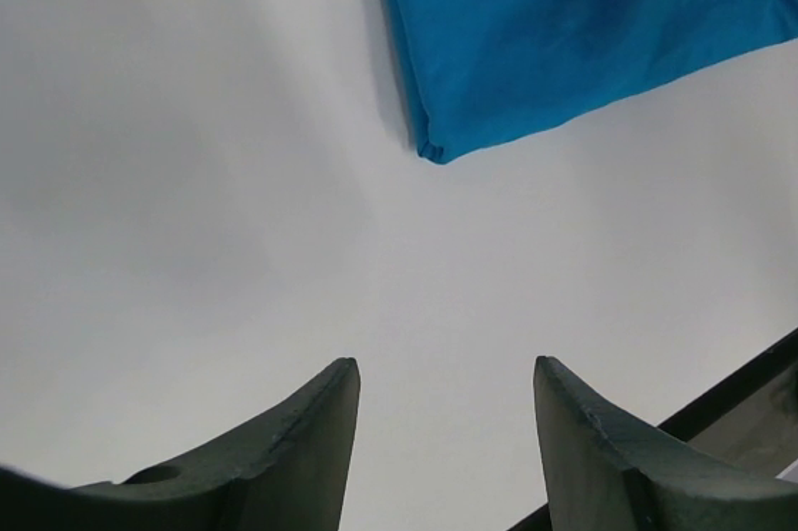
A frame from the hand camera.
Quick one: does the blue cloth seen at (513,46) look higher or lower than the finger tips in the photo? higher
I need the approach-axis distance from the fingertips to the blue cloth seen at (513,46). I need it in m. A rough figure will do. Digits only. 0.15
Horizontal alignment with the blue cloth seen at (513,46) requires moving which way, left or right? right
